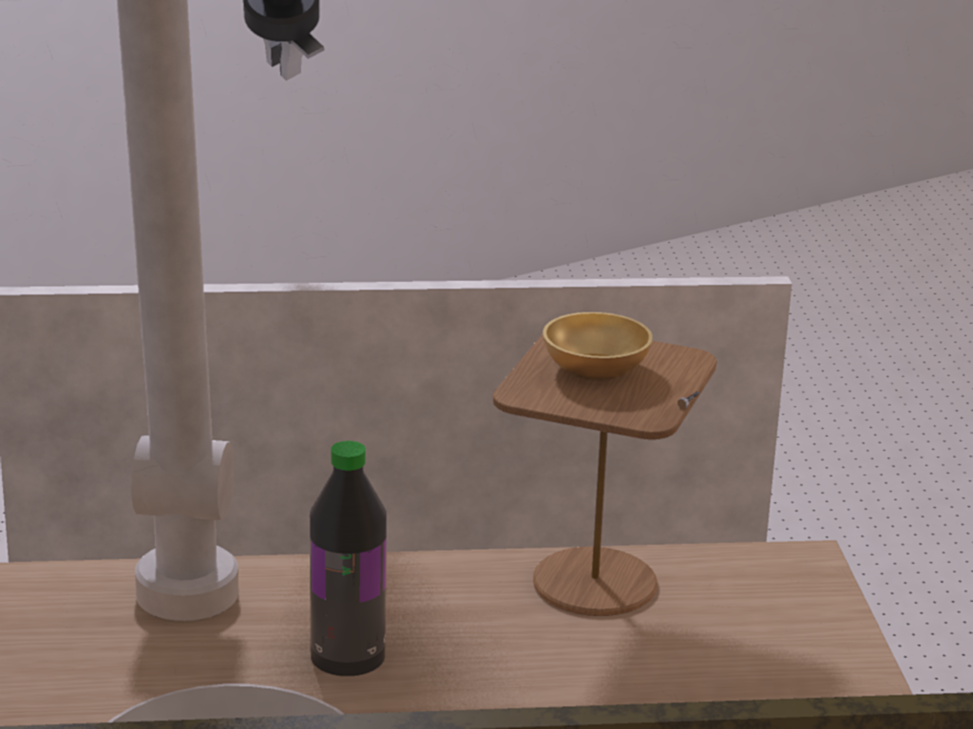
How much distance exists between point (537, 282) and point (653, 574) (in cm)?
41.4

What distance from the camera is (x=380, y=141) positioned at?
4560mm

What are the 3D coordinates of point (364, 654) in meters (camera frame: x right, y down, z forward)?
(-0.108, 0.257, 1.891)

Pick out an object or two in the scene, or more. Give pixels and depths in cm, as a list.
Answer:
- bowl [597,344]: 199.5 cm

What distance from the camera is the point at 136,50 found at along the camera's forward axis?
1.709m

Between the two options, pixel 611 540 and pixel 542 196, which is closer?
pixel 611 540

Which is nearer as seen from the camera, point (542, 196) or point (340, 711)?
point (340, 711)

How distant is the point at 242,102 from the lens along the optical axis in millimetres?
4333

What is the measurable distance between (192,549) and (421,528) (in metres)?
0.513

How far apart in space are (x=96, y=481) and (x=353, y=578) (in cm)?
60.2

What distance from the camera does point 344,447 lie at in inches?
72.34

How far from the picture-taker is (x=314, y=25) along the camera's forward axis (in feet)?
7.387

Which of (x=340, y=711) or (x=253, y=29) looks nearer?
(x=340, y=711)

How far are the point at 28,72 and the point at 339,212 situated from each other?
0.796 metres

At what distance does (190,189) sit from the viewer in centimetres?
178.6

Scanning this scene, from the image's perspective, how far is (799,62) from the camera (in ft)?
16.935

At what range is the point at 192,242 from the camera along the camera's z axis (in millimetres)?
1811

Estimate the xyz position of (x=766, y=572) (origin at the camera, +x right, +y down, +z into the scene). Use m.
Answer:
(0.272, 0.203, 2.079)
